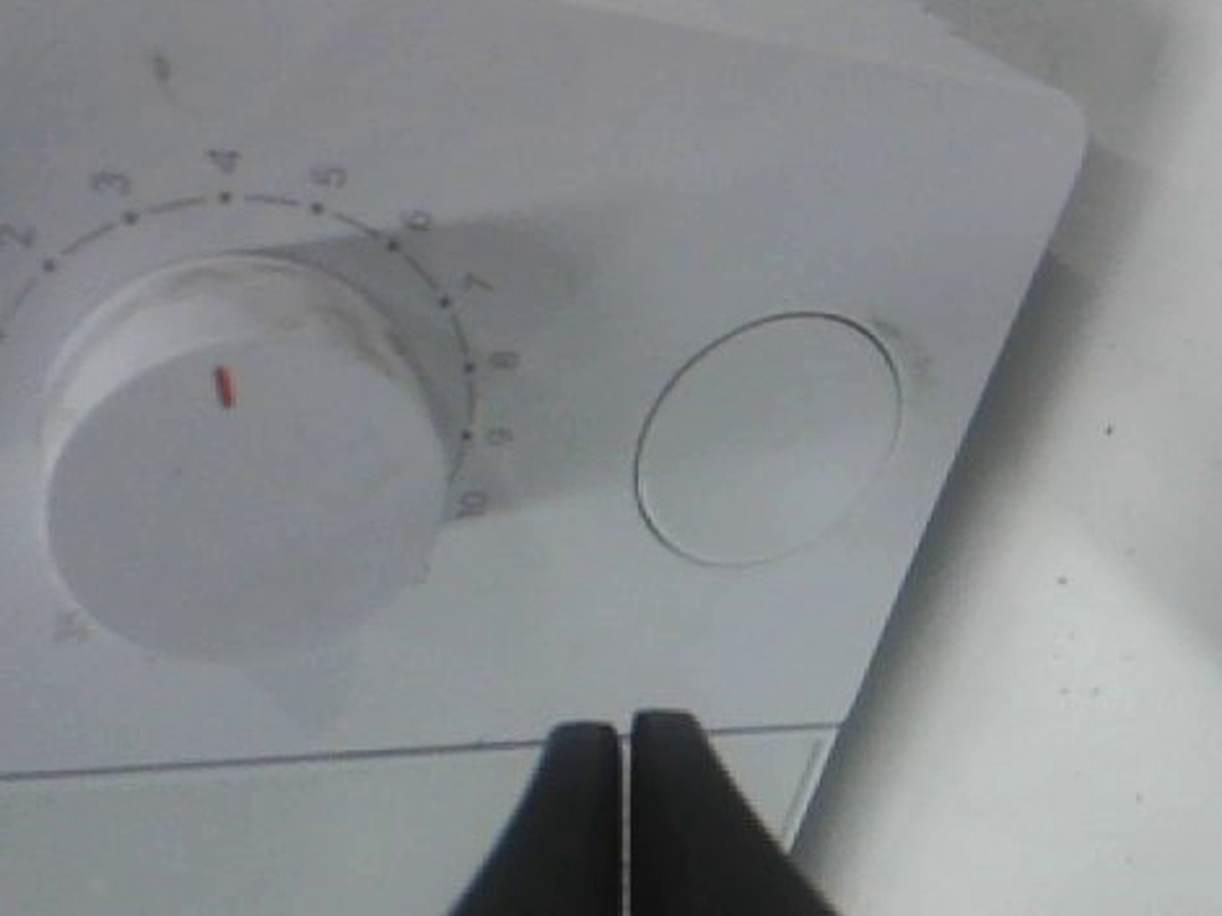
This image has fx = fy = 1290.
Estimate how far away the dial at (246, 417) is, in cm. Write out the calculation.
True span ≈ 4.0 cm
Endpoints: (246, 255), (246, 660)
Span in the image = 660 − 255 = 405 px
Distance = focal length × true span / span in the image = 1290 × 4.0 / 405 = 12.7 cm
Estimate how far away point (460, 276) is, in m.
0.13
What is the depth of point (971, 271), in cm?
15.6
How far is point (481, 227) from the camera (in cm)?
13.2
